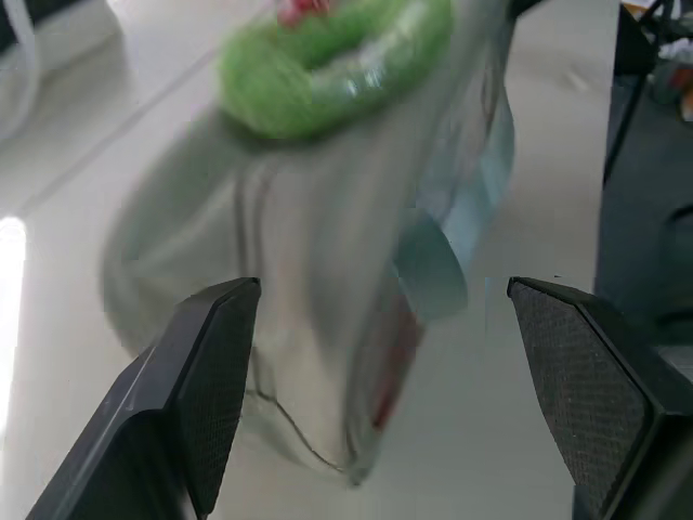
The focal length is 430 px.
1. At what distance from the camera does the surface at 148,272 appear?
Approximately 11.5 centimetres.
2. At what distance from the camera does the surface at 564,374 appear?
Approximately 7.9 centimetres.
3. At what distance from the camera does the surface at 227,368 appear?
Approximately 7.7 centimetres.
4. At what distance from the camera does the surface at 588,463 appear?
Approximately 7.1 centimetres.
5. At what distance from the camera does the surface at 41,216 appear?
Approximately 27.9 centimetres.
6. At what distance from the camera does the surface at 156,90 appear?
Approximately 36.1 centimetres.
